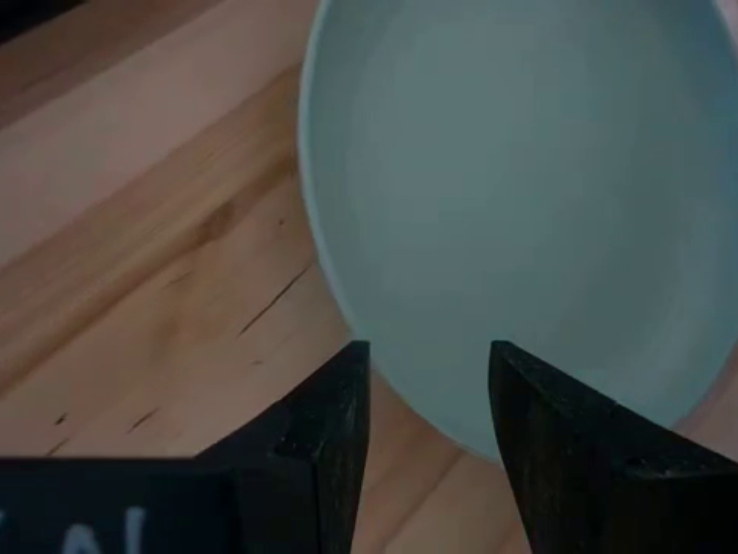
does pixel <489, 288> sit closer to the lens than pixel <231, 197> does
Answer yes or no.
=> no
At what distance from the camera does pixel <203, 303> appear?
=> 141 mm
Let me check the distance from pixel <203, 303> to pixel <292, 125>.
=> 59 mm
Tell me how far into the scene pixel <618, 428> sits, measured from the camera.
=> 66 mm
